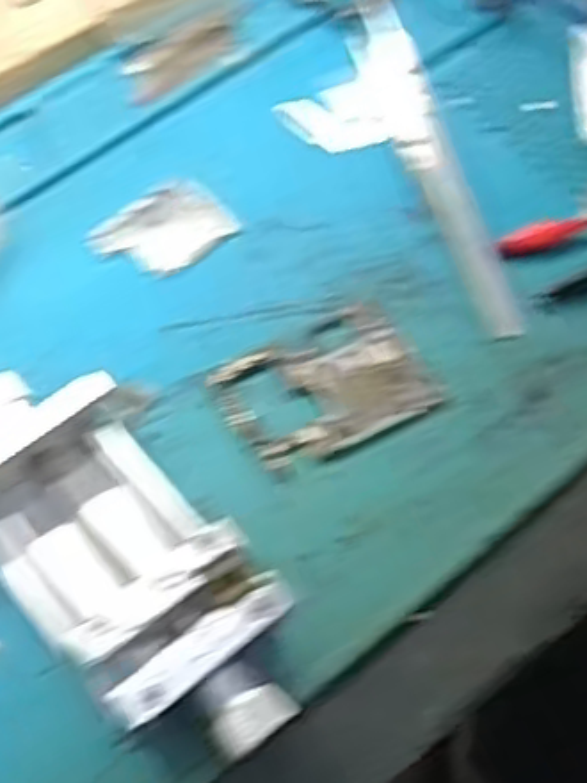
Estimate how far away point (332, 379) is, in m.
0.367
